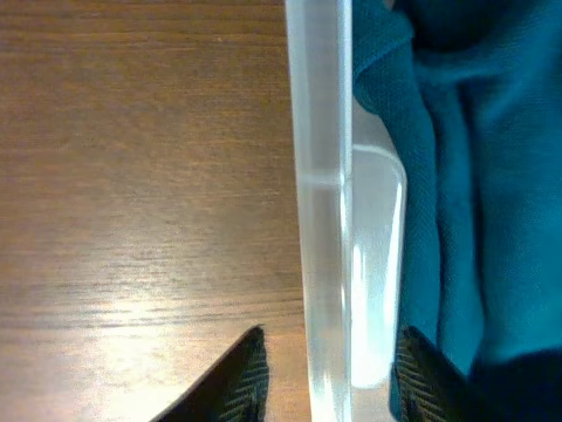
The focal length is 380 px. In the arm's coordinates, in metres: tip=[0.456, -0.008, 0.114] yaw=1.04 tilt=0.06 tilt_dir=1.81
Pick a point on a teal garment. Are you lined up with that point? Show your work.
Teal garment: pixel (539, 97)
Spot straight below the gripper: (325, 183)
Gap right in the picture ~ 0.106 m
Gap up in the picture ~ 0.046 m
Picture right, in the arm's axes = (cos(yaw), sin(yaw)) = (cos(1.04), sin(1.04)) = (0.506, 0.862)
Picture up, in the arm's axes = (-sin(yaw), cos(yaw)) = (-0.862, 0.506)
Move = gap right * picture right + gap up * picture up = 0.106 * (0.506, 0.862) + 0.046 * (-0.862, 0.506) = (0.014, 0.115) m
Target = tip + move = (0.456, -0.008) + (0.014, 0.115) = (0.470, 0.107) m
Length of the move = sqrt(0.014**2 + 0.115**2) = 0.116 m
Lined up (within 0.02 m)? 0.116 >= 0.02, so no
